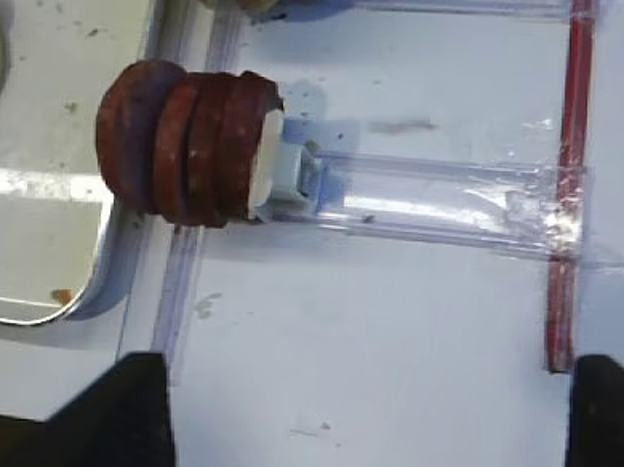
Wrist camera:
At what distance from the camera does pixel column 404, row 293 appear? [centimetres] Its depth is about 33 centimetres.
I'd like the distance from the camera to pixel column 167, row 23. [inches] 15 inches from the camera.
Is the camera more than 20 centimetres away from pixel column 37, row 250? Yes.
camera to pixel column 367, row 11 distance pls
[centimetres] It's 36 centimetres away.
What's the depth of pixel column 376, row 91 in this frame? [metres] 0.35 metres, roughly.
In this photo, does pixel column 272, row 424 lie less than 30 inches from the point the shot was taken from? Yes.
